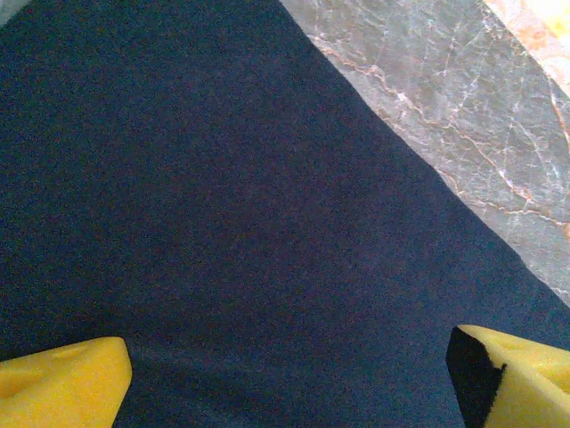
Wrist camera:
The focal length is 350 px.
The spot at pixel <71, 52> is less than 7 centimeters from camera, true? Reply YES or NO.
NO
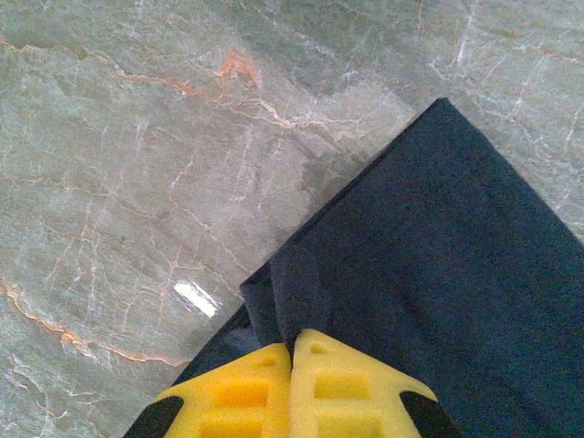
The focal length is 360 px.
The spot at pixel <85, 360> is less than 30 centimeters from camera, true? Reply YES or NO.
YES
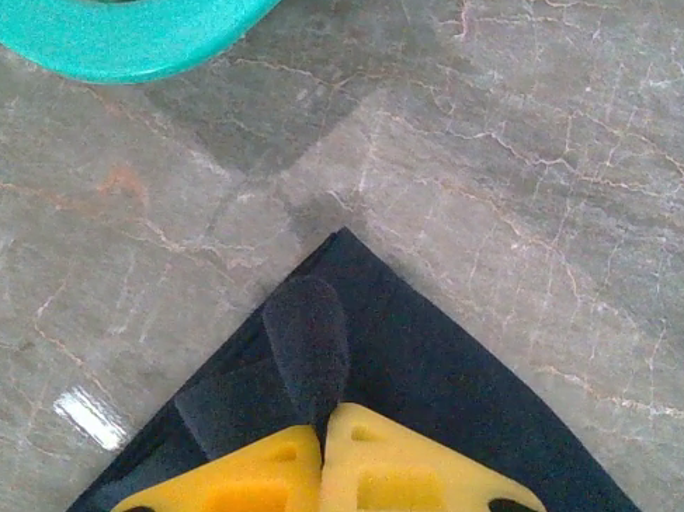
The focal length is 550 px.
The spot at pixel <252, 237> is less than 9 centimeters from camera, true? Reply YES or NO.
NO
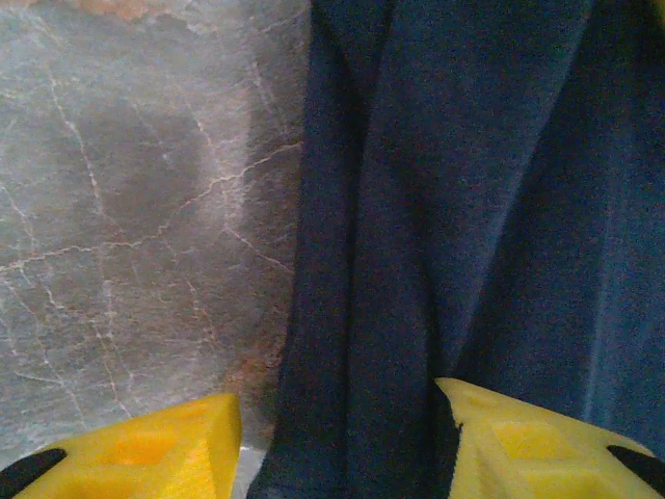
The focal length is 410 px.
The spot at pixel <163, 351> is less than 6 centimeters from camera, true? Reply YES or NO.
NO
